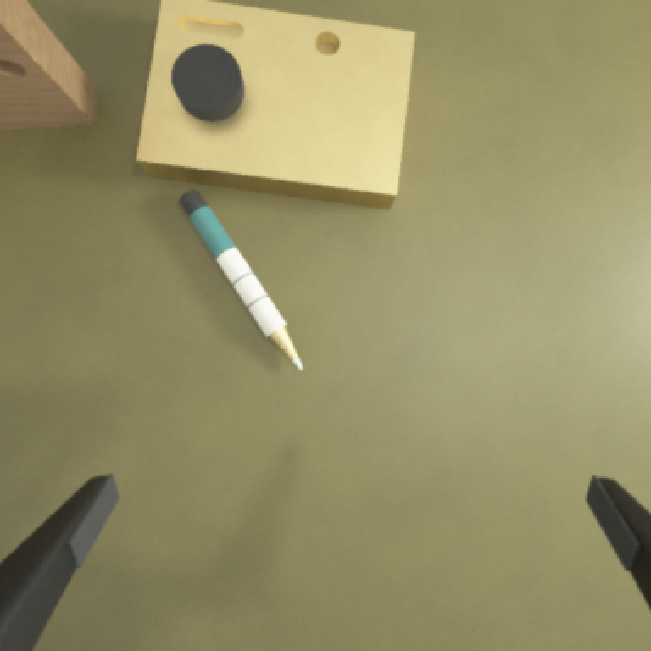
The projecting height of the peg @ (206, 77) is 1.3 cm.
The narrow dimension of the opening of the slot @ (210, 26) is 1.1 cm.
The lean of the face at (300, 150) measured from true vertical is 90°.
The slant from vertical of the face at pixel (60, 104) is 0°.
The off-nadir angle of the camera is 4°.
